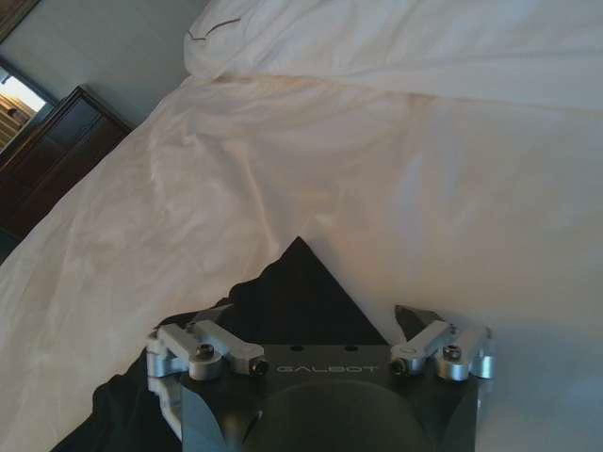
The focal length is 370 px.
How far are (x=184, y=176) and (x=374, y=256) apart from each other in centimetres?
38.2

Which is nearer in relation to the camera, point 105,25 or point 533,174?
point 533,174

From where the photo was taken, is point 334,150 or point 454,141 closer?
point 454,141

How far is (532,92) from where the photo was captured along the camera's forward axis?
0.212 m

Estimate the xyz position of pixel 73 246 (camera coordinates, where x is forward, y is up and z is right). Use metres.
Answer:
(0.752, -0.036, -0.458)

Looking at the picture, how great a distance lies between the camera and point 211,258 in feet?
1.232

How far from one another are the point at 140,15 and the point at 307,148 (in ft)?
9.735

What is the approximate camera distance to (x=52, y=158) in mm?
2434

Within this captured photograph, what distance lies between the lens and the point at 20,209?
247.1 centimetres

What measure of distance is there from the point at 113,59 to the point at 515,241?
125.71 inches

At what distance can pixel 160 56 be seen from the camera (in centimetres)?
282.3

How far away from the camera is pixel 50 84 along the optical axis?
2623mm

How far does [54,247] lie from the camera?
2.828ft

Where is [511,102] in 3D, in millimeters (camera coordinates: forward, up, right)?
(228, 79, 133)

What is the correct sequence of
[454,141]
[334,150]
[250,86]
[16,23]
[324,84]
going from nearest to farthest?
[454,141] → [334,150] → [324,84] → [250,86] → [16,23]

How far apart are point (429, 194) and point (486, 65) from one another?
0.291 feet

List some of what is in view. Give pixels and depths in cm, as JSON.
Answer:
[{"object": "sleeve", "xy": [300, 282], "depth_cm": 25.4}]

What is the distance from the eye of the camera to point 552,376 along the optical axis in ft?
0.460
